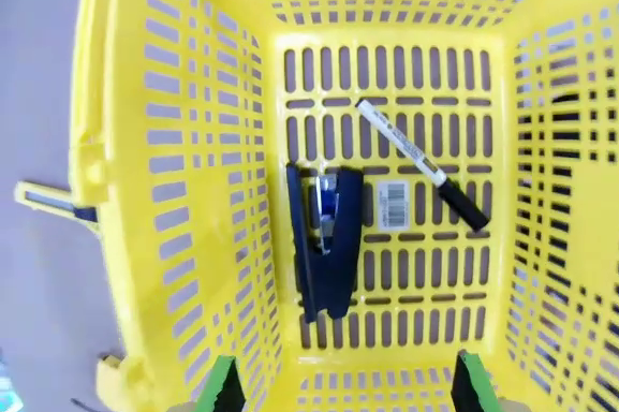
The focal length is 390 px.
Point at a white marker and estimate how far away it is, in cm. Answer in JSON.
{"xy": [452, 194], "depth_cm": 28.2}
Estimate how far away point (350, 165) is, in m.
0.291
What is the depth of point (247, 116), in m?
0.239
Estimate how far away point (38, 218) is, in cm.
30.6
